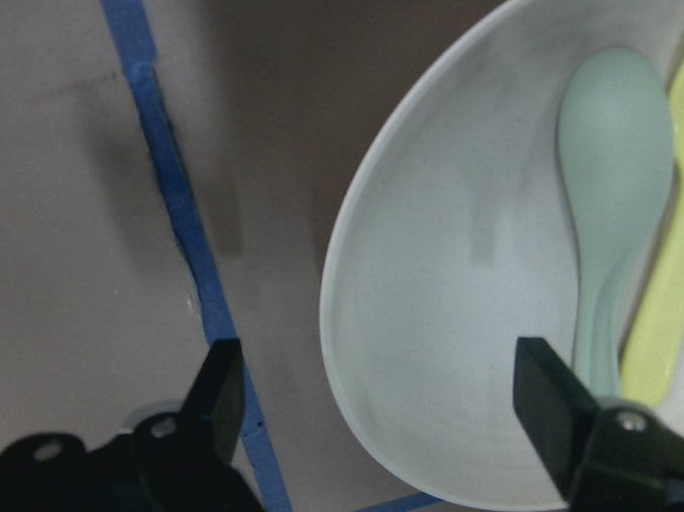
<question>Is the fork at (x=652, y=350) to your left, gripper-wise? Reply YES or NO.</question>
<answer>NO</answer>
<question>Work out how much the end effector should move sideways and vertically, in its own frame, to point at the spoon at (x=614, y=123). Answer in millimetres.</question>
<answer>71 mm right; 65 mm up</answer>
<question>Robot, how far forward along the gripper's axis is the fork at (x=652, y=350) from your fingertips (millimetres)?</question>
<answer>47 mm</answer>
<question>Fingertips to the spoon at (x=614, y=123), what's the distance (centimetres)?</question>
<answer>10.0 cm</answer>
